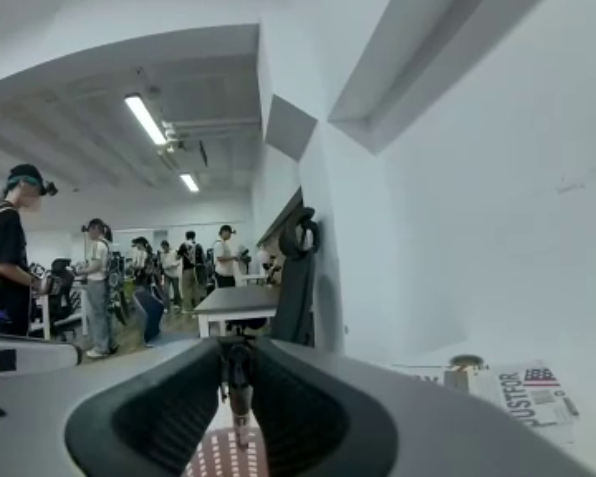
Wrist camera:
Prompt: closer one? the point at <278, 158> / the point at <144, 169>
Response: The point at <278, 158>

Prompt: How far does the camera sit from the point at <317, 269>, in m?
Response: 1.09 m

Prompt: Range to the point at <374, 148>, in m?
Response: 0.89 m

